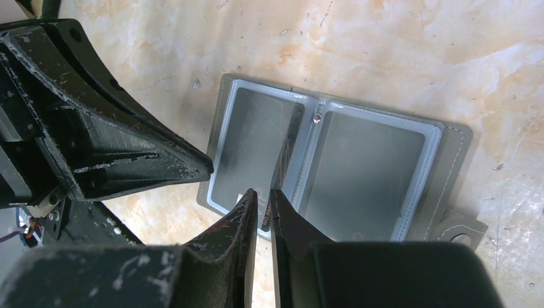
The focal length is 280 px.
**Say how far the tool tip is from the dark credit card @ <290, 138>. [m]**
0.043 m

